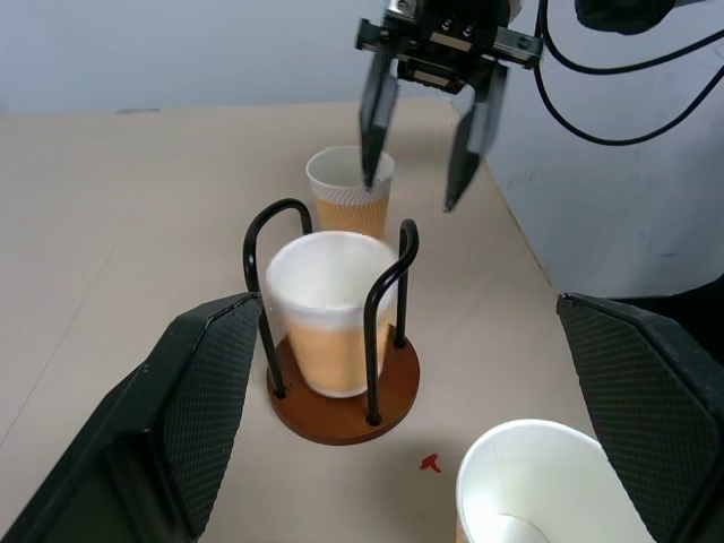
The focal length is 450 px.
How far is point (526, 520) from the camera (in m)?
0.230
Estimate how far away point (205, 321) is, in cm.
7.6
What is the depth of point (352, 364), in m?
0.268
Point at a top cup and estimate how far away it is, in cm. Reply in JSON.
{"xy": [351, 208], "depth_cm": 36.0}
